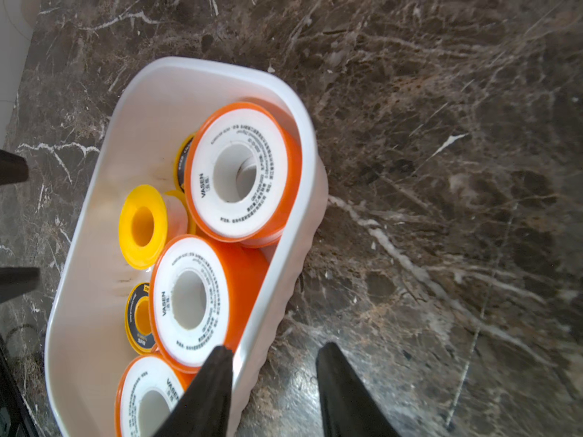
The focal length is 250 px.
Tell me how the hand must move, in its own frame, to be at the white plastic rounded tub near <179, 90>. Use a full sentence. Go 67 mm to the left, 85 mm up and 124 mm forward.
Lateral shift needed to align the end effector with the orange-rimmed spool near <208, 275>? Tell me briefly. Best guess: 38 mm to the left.
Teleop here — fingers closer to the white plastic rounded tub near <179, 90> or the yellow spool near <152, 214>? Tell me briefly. It's the yellow spool that's closer.
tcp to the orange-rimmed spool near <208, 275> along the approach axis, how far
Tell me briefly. Estimated 47 mm.
